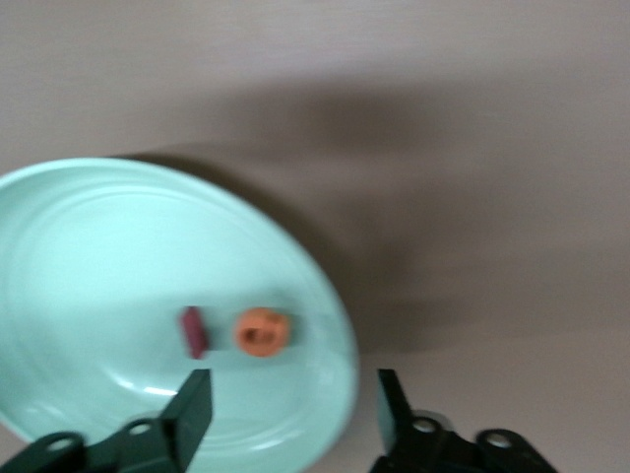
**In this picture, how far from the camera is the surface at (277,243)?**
Around 151 millimeters.

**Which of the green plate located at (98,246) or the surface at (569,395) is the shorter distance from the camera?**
The green plate located at (98,246).

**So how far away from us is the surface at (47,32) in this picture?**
Around 146 millimeters.

